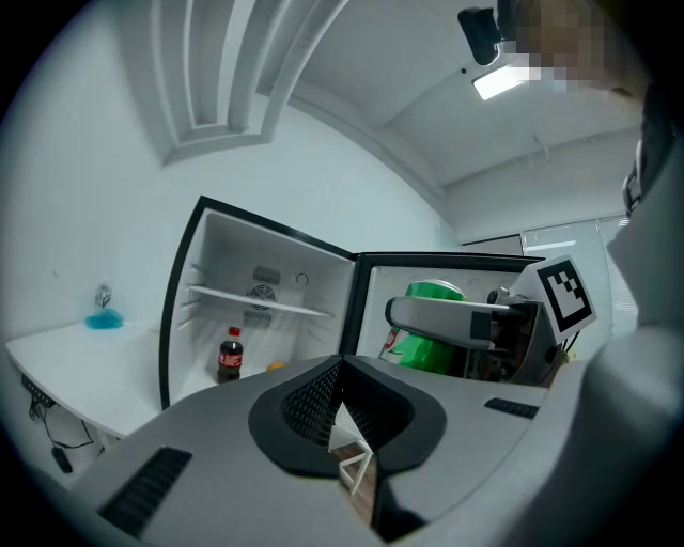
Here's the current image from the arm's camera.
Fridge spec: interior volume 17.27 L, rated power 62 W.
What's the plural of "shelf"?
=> The plural of "shelf" is "shelves".
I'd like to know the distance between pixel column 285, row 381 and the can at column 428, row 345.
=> 10.5 cm
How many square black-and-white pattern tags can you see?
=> Just one
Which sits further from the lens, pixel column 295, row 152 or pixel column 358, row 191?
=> Pixel column 358, row 191
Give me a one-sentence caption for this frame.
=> A fisheye wrist view of an open fridge with a dark soda bottle inside, and a grey gripper near a green object by the fridge door.
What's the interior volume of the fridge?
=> The fridge's interior volume is 17.27 L.
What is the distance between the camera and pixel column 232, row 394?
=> 5.2 cm
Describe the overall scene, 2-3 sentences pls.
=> It's a plain white room seen through a fisheye lens, with an open fridge in the middle and a white table to the left that has something blue on it. Grey robot or gripper hardware fills the foreground. A ceiling light is on above, and part of a person shows at the upper right.
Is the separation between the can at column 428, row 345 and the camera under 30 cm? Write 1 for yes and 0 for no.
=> 1
